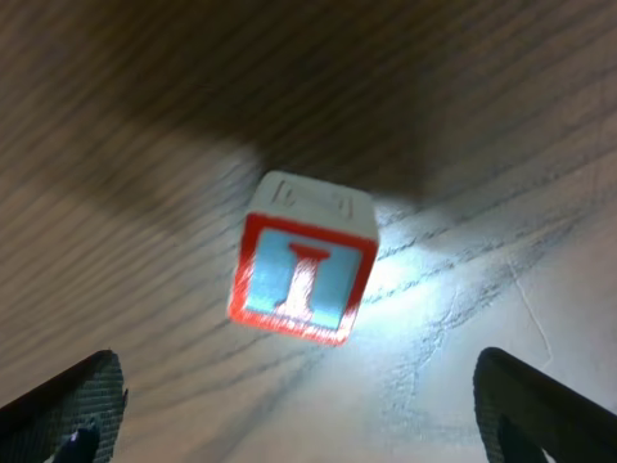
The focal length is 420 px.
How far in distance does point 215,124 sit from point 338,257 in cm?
5.2

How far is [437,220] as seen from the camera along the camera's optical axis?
0.119 m

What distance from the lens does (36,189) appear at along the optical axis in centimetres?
12.4

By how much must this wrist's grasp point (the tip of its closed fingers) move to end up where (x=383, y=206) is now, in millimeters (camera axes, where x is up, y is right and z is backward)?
(41, 25, -23)

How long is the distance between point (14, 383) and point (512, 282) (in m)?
0.184

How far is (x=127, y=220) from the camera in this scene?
12.6 centimetres

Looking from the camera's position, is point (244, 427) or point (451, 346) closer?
point (451, 346)

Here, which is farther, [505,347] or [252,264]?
[505,347]

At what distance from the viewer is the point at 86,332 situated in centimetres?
14.5

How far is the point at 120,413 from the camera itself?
3.68 inches

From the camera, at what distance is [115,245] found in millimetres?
130

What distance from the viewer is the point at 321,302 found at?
9.4cm

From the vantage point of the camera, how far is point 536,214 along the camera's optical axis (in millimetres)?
115

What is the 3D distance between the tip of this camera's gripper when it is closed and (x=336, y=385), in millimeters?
56

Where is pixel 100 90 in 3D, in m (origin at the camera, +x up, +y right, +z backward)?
(0.038, -0.056, -0.110)

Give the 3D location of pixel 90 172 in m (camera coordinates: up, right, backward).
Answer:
(0.017, -0.064, -0.120)

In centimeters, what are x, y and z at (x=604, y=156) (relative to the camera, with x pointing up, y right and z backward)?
(1.9, 7.5, -10.8)

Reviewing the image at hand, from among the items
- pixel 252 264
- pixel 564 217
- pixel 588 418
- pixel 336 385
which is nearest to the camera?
pixel 588 418

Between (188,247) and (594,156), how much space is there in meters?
0.115

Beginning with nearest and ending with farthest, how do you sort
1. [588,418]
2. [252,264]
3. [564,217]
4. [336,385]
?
[588,418], [252,264], [564,217], [336,385]

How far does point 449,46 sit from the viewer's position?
10.0 centimetres

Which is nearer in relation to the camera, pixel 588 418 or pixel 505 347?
pixel 588 418

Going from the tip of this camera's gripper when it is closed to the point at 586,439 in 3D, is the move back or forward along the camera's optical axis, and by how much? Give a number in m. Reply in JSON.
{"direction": "back", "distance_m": 0.033}

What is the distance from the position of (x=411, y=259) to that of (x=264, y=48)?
0.071m

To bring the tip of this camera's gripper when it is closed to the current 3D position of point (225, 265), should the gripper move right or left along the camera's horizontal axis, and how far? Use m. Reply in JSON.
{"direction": "left", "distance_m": 0.022}

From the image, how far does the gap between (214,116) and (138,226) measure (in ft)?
0.141
